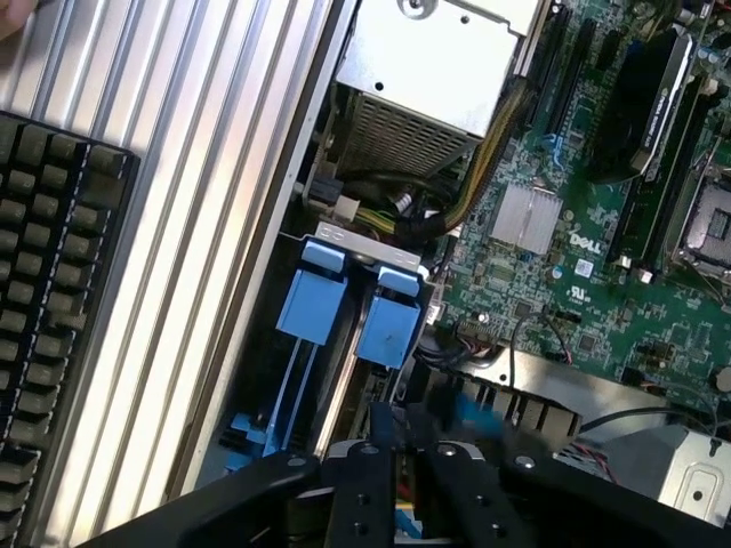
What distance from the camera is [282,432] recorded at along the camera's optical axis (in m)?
0.221

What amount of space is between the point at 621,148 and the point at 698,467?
20.1cm

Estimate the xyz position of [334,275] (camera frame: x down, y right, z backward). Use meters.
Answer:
(-0.001, -0.013, -0.188)

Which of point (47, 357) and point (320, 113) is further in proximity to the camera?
point (47, 357)

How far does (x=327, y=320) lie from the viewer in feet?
0.603

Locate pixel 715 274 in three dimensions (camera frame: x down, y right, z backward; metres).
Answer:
(-0.004, 0.273, -0.346)

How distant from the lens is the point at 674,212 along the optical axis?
34.5 cm

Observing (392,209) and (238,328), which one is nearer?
(238,328)

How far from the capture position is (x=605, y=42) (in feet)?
1.088

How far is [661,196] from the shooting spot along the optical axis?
314mm

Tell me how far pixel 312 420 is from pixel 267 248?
0.299ft

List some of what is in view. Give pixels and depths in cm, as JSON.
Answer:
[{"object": "disk", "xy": [386, 329], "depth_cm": 18.6}]

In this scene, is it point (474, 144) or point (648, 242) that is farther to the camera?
point (648, 242)

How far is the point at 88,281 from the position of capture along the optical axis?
299 millimetres

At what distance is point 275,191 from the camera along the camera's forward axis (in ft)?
0.540

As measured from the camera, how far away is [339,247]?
18.3cm

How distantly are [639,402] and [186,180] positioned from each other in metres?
0.395

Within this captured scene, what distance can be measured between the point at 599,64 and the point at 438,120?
23.7 cm
